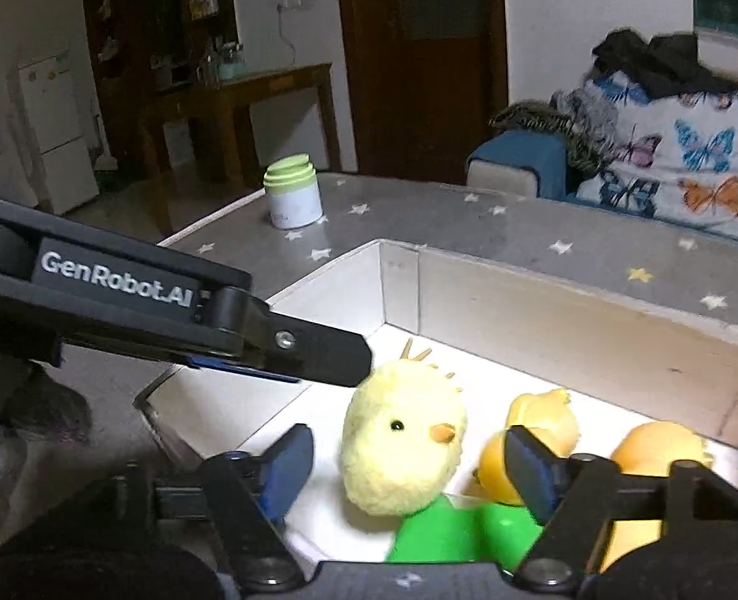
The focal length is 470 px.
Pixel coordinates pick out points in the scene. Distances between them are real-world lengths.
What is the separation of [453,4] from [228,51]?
130.8cm

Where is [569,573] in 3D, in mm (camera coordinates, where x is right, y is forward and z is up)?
(27, 52, -37)

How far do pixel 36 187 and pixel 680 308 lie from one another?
4.580m

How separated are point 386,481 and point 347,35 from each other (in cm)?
242.1

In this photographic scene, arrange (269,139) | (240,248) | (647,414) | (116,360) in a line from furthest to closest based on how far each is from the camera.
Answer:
(269,139)
(240,248)
(116,360)
(647,414)

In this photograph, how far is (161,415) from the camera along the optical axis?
20.6 centimetres

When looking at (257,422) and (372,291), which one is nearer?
(257,422)

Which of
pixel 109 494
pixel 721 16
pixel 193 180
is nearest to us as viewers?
pixel 109 494

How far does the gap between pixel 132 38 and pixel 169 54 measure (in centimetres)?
43.2

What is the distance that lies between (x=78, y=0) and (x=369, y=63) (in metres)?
3.366

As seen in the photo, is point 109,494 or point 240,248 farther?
point 240,248

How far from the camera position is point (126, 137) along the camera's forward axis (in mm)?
3688

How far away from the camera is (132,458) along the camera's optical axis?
0.865 ft

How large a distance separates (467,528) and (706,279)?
342 mm

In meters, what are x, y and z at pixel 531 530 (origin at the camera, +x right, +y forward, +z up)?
(0.067, 0.172, -0.096)

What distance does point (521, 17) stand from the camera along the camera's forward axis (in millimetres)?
1634

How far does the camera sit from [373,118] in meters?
2.393

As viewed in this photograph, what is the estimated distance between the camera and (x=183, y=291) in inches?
3.80

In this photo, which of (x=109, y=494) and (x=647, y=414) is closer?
(x=109, y=494)

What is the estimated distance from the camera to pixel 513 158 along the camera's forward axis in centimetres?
119.2

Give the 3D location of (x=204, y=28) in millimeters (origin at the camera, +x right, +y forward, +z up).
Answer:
(-1175, 2738, 1877)

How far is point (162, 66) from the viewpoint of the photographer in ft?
11.182

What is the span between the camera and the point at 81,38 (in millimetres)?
3350
